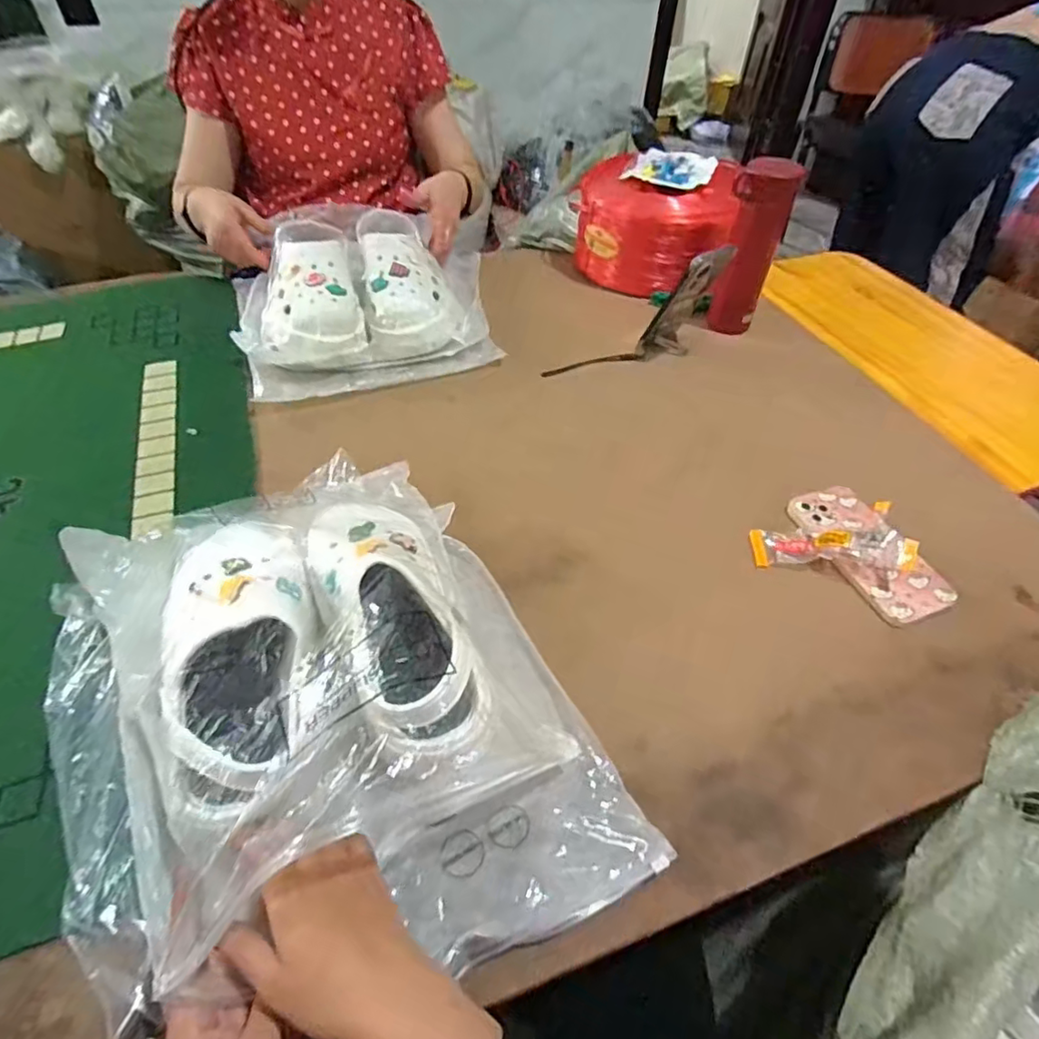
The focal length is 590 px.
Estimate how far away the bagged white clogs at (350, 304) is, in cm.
83.5
